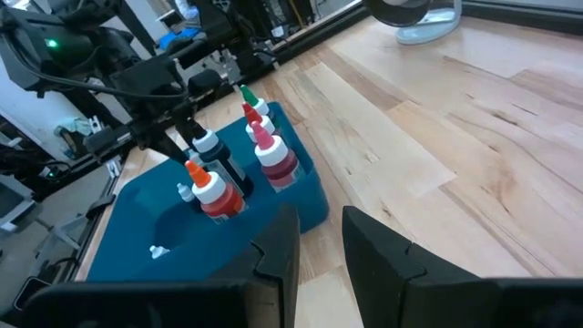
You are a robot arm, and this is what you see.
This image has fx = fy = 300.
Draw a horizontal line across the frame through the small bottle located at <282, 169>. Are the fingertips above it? No.
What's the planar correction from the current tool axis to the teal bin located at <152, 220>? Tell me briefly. 8.2 inches left and 6.4 inches down, roughly.
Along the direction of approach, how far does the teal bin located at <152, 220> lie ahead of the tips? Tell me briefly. 10.5 inches from the fingertips.
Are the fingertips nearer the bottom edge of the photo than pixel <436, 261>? No.
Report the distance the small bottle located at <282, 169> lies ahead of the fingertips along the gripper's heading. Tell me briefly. 5.7 inches more.
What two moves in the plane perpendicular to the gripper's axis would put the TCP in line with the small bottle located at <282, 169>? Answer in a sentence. It's 0.8 inches left and 1.4 inches down in the gripper's frame.
